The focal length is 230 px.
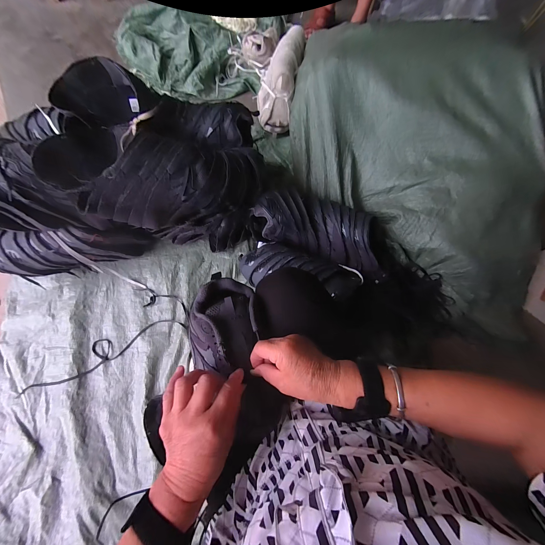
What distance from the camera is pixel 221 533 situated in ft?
0.900

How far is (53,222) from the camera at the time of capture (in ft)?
1.896

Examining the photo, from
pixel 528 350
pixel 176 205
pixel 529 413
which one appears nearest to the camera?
pixel 529 413

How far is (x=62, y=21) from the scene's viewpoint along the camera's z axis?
123.7cm

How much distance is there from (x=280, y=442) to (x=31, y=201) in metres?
0.701

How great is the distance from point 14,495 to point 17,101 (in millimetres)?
1517

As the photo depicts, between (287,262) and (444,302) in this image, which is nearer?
(287,262)

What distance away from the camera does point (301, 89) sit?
2.477 feet

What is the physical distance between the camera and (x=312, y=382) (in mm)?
268

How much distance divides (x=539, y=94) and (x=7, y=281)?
5.830 ft

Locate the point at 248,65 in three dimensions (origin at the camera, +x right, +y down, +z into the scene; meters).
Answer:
(-0.107, -0.946, 1.046)

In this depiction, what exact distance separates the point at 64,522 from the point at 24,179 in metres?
0.833

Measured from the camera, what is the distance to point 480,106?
70.0cm

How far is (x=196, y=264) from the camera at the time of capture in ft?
2.610

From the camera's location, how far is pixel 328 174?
793mm

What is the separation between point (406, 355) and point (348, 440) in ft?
1.813

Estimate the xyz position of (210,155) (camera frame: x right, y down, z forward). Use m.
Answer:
(-0.144, -0.272, 0.532)

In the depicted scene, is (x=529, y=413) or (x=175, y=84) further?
(x=175, y=84)

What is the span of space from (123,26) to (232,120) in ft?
3.799

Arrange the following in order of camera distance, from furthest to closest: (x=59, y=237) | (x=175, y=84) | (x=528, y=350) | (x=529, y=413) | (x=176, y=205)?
(x=175, y=84) → (x=528, y=350) → (x=59, y=237) → (x=176, y=205) → (x=529, y=413)

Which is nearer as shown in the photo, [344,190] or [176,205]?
[176,205]

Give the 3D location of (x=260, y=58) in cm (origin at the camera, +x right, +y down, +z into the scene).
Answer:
(-5.7, -98.6, 105.6)

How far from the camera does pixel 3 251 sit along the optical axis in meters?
0.614
